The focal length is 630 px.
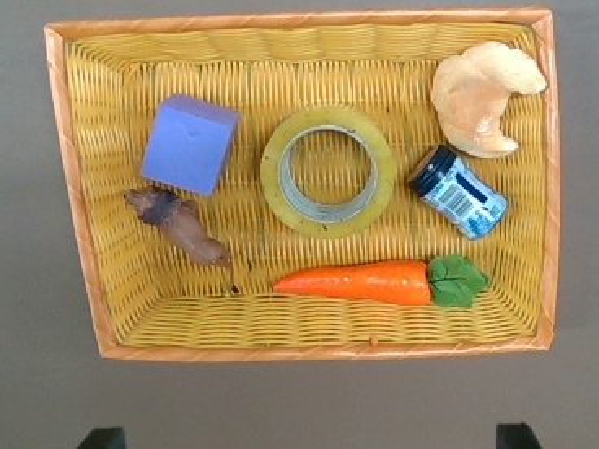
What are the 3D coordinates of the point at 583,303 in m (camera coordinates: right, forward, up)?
(0.266, 0.571, -0.074)

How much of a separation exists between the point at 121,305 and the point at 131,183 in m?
0.11

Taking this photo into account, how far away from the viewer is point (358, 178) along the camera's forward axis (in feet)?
1.84

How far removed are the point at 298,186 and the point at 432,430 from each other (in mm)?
275

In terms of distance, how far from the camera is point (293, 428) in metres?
0.63

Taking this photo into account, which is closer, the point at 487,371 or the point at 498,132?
the point at 498,132

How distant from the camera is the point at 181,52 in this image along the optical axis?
52.1 centimetres

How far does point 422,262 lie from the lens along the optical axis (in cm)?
57.0

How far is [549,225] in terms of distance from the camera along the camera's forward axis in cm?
50.3

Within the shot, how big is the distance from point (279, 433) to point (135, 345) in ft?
0.57

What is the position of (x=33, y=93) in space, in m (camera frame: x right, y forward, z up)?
(-0.235, 0.575, 0.117)

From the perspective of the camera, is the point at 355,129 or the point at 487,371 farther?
the point at 487,371

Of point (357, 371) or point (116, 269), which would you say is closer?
point (116, 269)

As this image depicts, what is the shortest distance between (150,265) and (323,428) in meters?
0.23

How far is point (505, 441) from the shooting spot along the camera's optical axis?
13.8 centimetres

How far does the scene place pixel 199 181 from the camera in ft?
1.69

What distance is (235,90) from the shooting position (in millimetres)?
552

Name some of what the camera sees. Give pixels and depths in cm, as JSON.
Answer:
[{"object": "small blue-labelled can", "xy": [459, 189], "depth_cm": 51.6}, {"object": "purple cube", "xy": [188, 145], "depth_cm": 50.8}]
